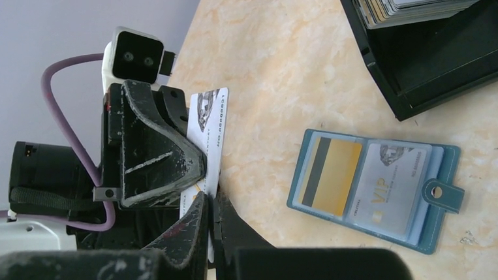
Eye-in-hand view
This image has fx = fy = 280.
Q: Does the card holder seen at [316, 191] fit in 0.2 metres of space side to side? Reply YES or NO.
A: YES
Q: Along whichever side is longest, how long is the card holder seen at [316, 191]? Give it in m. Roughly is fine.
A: 0.17
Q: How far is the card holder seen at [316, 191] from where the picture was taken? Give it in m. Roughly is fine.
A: 0.34
